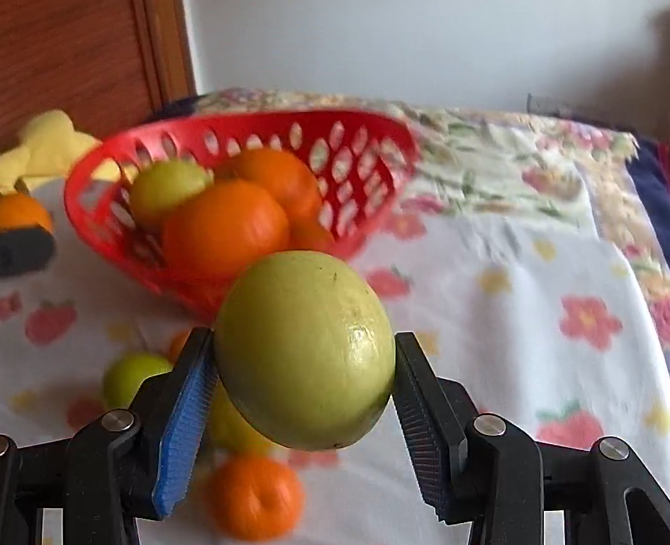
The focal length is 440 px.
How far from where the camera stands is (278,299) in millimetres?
103

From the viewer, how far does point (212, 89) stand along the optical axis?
2.233 metres

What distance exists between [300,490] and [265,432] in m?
0.096

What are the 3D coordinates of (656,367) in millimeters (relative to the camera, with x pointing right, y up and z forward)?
(231, -75, 245)

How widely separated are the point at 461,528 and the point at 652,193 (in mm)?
1070

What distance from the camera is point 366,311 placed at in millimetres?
106

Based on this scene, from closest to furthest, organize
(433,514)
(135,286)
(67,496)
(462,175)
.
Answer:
(67,496)
(433,514)
(135,286)
(462,175)

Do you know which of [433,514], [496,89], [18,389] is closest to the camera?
[433,514]

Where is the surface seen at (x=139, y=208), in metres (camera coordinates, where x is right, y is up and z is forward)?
(-0.140, 0.044, 0.289)

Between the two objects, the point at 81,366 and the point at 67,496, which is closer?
the point at 67,496

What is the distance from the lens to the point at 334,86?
2.036m

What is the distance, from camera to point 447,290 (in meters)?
0.319

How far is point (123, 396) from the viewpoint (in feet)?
0.653

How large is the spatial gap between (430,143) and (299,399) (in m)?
1.075

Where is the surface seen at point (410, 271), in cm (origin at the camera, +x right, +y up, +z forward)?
(5.8, 0.0, 33.6)

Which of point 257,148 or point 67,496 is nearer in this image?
point 67,496

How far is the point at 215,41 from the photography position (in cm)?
202.7

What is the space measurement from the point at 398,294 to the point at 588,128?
3.707ft

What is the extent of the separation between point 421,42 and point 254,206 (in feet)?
6.090

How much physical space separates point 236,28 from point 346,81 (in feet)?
2.119

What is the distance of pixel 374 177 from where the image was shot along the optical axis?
32.8cm

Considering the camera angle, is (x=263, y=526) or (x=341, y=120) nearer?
(x=263, y=526)

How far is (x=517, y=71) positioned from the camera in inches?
67.12
